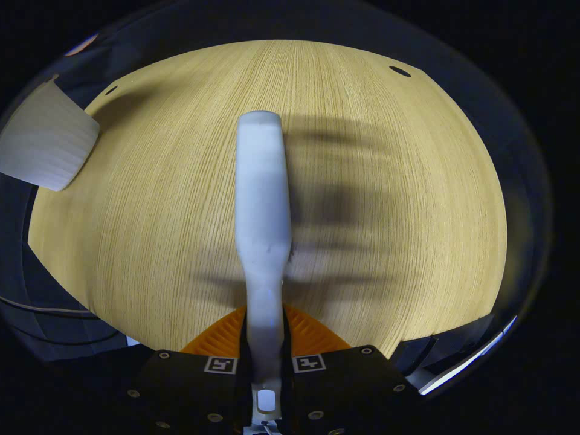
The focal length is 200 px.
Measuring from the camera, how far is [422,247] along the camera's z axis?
148 mm

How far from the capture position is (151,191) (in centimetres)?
16.2

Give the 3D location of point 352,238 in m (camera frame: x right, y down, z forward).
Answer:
(0.051, 0.019, 0.152)

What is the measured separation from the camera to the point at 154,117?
0.184m

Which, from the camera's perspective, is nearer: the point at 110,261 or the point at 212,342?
the point at 212,342

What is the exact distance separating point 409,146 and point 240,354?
245 mm

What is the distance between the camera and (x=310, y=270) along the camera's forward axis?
148mm

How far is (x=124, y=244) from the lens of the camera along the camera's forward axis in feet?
0.490

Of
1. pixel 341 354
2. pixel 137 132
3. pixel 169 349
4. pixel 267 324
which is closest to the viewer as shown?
pixel 341 354

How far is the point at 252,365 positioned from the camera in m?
0.077

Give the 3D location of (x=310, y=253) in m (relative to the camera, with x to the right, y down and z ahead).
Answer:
(0.017, 0.032, 0.151)

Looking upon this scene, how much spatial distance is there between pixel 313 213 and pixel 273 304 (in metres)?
0.086

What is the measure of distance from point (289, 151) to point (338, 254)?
110 millimetres

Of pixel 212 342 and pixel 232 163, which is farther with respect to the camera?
pixel 232 163

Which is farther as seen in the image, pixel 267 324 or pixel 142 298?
pixel 142 298

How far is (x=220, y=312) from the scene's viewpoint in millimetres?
140

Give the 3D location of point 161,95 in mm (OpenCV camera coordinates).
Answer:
(-188, -224, 195)

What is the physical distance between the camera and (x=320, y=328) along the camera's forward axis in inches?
3.85

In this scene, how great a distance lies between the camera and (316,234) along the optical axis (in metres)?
0.154

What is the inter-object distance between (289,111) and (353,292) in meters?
0.206

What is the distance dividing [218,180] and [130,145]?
16.1 centimetres

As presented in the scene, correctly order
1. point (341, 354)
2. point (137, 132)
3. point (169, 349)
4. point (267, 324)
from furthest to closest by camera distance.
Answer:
1. point (137, 132)
2. point (169, 349)
3. point (267, 324)
4. point (341, 354)

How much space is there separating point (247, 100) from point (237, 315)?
9.51 inches
